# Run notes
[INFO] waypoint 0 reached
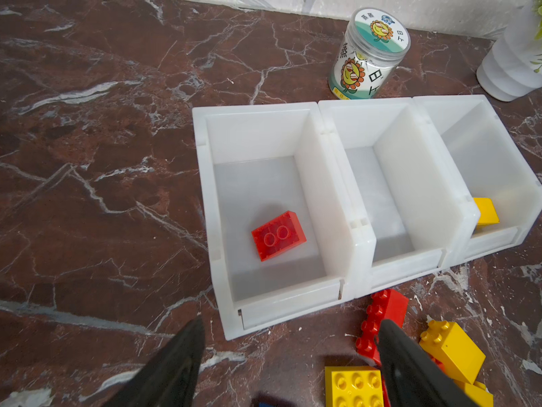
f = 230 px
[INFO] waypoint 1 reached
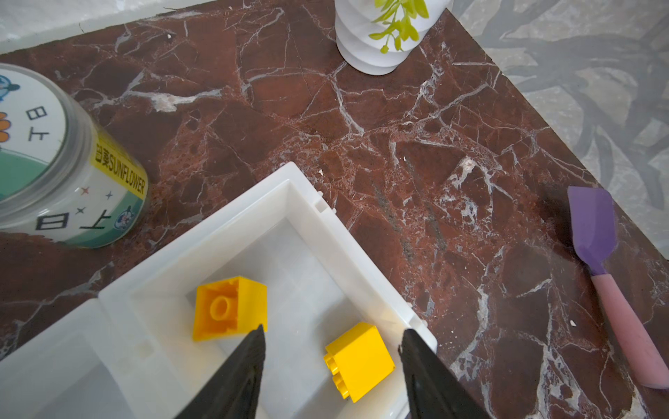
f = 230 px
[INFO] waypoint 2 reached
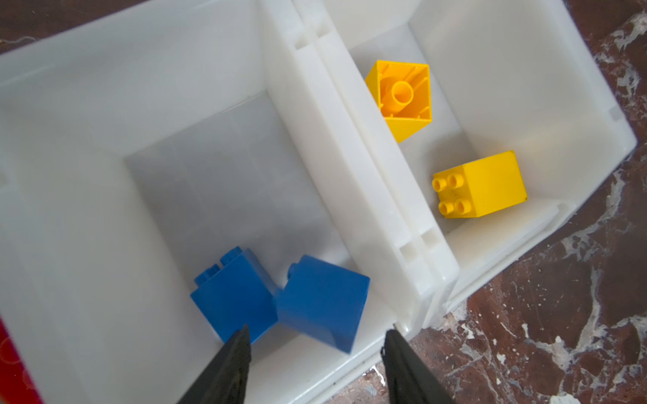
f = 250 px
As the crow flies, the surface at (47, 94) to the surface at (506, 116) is 229 mm.
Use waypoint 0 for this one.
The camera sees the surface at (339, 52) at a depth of 316 mm.
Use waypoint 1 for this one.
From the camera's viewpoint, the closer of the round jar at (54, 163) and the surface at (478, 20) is the round jar at (54, 163).
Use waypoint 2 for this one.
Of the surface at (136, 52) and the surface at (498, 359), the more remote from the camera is the surface at (498, 359).
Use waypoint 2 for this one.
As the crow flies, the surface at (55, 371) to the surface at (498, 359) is 247 mm.
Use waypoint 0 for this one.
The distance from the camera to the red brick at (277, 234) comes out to 232 mm.
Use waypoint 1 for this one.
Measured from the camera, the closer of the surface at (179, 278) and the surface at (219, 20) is the surface at (179, 278).
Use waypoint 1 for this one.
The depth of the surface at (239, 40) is 274 mm.
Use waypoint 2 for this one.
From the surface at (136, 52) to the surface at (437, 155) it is 185 mm.
